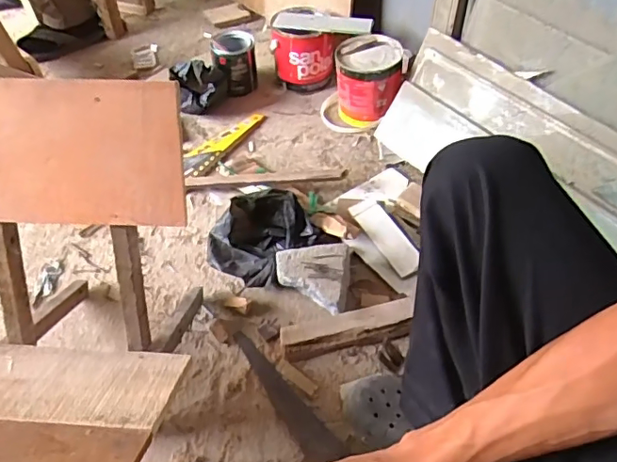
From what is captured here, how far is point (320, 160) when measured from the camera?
1.190 metres

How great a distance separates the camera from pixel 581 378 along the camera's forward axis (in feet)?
1.248

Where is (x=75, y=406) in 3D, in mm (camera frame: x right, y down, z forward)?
(-264, 199, 616)

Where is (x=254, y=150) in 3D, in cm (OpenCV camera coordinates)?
(-12.1, -18.4, 121.5)

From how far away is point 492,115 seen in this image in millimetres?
1056

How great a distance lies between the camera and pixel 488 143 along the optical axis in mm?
482

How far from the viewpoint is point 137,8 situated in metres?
1.576

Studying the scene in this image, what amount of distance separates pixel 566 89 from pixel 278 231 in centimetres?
60.1

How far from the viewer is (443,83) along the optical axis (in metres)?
1.119

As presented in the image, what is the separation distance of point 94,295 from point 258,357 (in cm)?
32.2

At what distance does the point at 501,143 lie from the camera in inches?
19.03

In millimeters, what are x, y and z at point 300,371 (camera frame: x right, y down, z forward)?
(-13, 225, 854)

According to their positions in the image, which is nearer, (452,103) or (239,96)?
(452,103)

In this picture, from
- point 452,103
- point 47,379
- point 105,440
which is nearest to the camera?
point 105,440

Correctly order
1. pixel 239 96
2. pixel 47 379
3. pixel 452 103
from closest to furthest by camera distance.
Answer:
pixel 47 379 < pixel 452 103 < pixel 239 96

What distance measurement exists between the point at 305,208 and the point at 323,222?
0.197 feet

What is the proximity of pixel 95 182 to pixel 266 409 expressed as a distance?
0.421 m

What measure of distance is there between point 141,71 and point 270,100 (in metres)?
0.386

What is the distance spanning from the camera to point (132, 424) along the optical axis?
589 mm

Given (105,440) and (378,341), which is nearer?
(105,440)

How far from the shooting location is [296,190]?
108.6cm

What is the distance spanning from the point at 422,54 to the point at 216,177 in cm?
52.9
